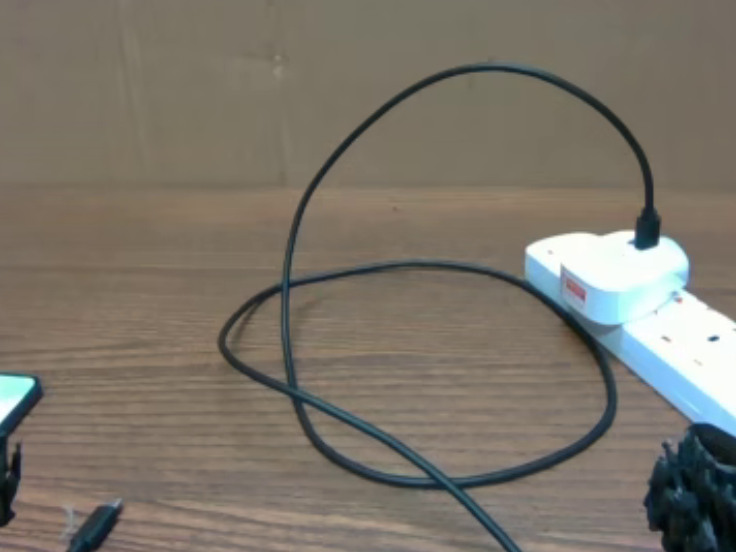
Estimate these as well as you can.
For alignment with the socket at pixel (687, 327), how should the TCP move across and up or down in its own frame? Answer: 181 millimeters to the right; 137 millimeters down
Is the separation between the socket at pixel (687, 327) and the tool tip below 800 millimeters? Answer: yes
